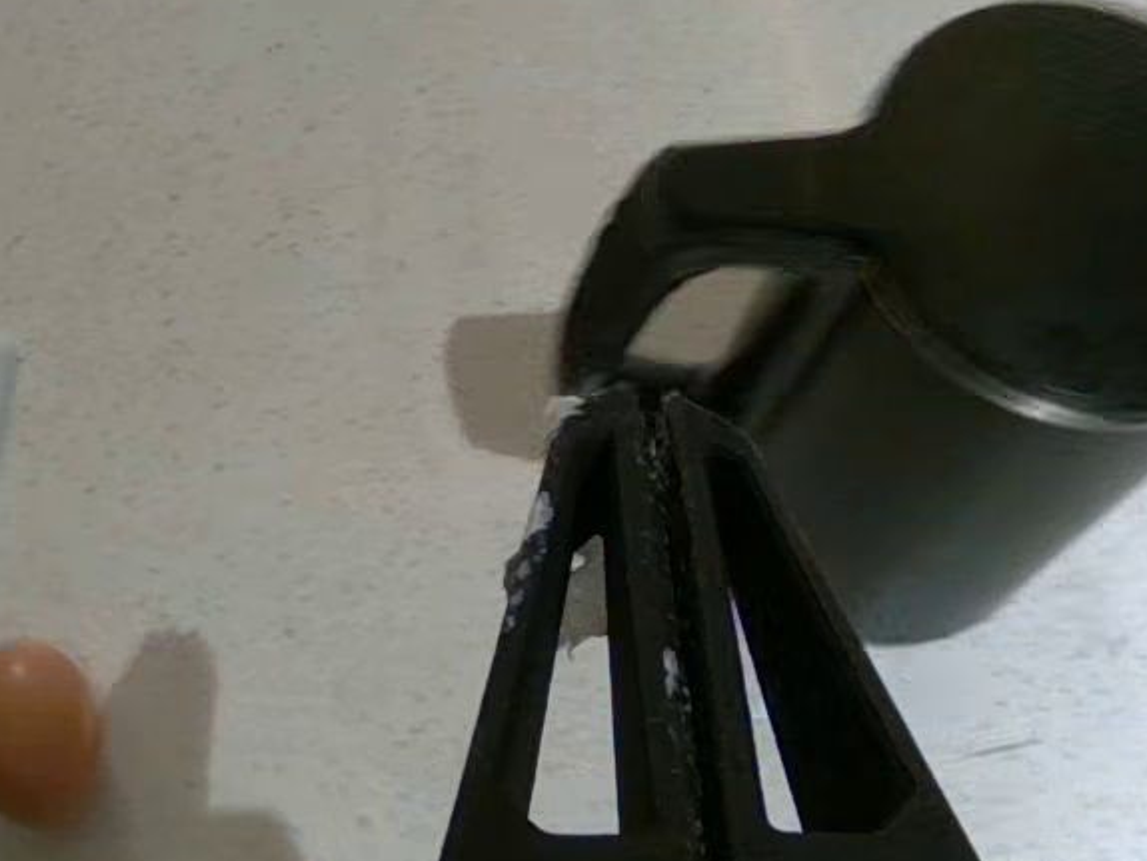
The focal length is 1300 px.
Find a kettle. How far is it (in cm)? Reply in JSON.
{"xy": [1026, 296], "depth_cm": 29.8}
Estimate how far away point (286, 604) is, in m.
0.452
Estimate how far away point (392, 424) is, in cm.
47.7
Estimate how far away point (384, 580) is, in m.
0.456
